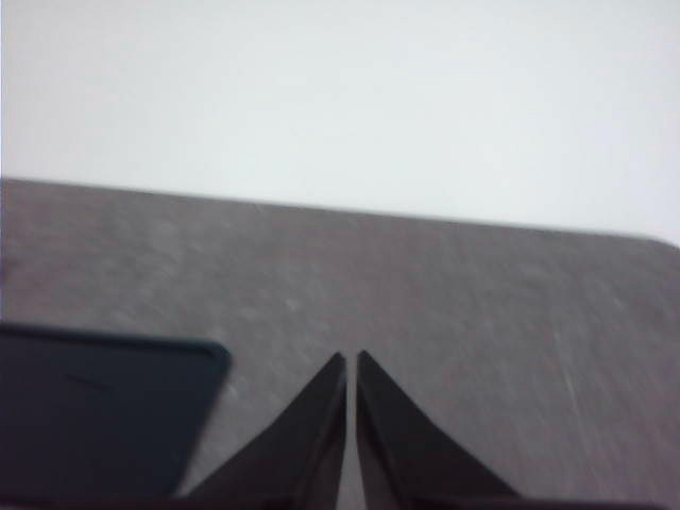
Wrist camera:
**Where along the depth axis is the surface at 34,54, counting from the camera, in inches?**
Around 26.0 in.

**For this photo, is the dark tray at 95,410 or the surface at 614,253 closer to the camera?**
The dark tray at 95,410.

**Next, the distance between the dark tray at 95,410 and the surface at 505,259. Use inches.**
Around 19.8 in.

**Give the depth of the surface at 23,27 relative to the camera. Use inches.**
Around 25.4 in.

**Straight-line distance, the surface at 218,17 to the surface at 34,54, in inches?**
Around 10.5 in.

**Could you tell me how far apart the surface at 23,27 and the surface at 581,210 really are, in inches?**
Around 32.8 in.

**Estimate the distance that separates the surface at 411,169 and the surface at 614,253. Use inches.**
Around 12.5 in.

